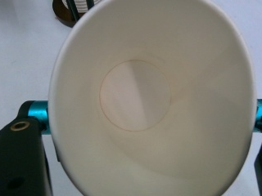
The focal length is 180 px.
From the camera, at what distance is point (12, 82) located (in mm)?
237

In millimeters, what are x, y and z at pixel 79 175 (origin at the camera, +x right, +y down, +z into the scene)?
(-19, 28, 64)

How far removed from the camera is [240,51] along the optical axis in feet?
0.23

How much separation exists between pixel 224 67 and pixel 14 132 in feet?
0.28

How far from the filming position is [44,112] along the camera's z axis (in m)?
0.07

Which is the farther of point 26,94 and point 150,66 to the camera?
point 26,94

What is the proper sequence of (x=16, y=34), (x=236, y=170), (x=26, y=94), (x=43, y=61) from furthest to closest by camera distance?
(x=16, y=34), (x=43, y=61), (x=26, y=94), (x=236, y=170)

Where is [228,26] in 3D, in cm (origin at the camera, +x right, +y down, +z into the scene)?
(3.8, -2.8, 7.0)

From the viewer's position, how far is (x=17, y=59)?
253mm

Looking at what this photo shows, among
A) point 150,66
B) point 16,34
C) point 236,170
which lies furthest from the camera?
point 16,34

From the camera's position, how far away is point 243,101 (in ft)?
0.24

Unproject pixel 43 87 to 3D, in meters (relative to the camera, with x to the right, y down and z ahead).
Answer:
(-0.117, -0.015, 0.234)

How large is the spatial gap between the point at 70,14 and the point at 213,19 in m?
0.27

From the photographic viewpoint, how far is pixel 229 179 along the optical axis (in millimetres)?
69

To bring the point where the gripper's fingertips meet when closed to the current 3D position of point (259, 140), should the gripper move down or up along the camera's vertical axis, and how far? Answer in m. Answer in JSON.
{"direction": "down", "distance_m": 0.043}

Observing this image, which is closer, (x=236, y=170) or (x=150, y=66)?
(x=236, y=170)

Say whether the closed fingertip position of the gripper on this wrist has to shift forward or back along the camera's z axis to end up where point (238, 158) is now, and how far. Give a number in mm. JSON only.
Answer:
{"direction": "back", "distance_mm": 43}

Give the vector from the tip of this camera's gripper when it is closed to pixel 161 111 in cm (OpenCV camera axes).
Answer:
(1.2, 0.2, 0.2)

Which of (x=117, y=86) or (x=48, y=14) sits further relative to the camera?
(x=48, y=14)

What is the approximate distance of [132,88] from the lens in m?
0.11

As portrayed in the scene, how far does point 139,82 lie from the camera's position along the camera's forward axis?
0.11 m

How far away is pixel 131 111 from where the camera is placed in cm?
11.4

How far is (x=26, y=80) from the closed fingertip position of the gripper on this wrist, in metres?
0.20

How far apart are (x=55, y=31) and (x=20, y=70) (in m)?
0.08

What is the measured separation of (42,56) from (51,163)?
151 mm

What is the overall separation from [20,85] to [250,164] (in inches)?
11.64

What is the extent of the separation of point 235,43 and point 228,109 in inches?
1.10
